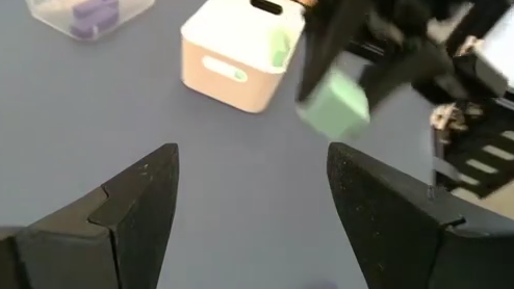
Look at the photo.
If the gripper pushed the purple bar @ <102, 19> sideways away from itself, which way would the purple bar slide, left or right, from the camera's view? left
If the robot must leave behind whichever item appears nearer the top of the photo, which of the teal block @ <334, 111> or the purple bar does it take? the teal block
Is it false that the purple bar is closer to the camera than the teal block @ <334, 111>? yes
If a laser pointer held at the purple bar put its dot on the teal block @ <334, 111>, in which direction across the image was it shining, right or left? right
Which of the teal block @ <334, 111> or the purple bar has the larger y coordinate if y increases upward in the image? the purple bar
